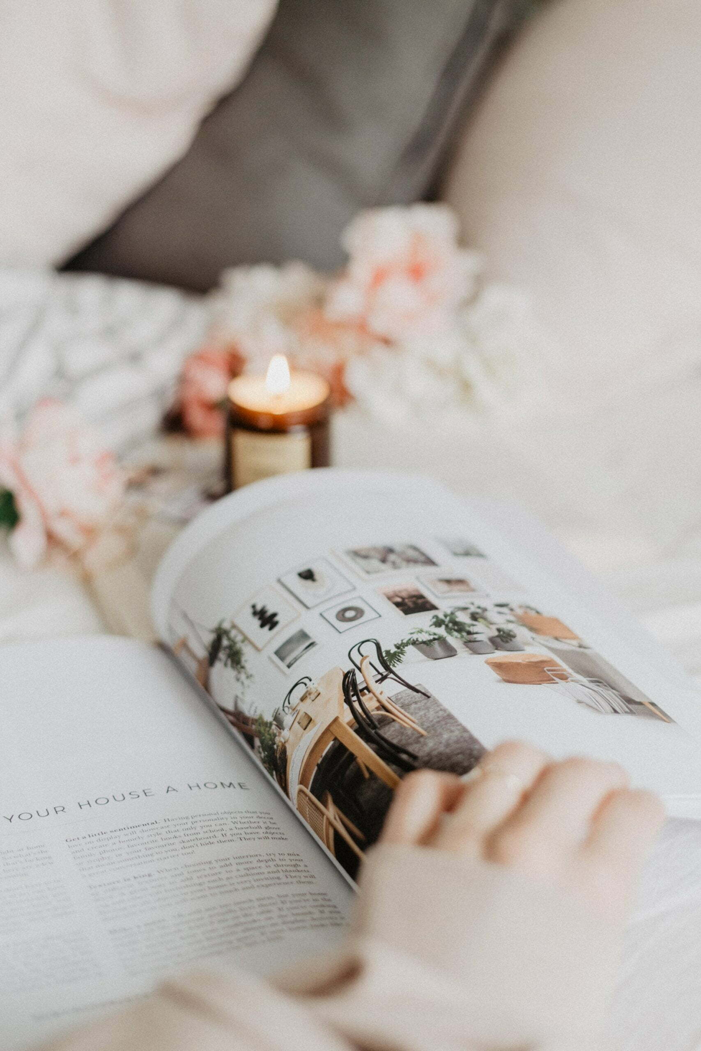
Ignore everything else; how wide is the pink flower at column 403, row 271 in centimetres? ~10.5 cm
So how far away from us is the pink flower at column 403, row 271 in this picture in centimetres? ~96.3 cm
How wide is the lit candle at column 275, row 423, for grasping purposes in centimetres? ~7.1 cm
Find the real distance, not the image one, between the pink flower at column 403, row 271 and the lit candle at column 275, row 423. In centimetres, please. ~25.3 cm
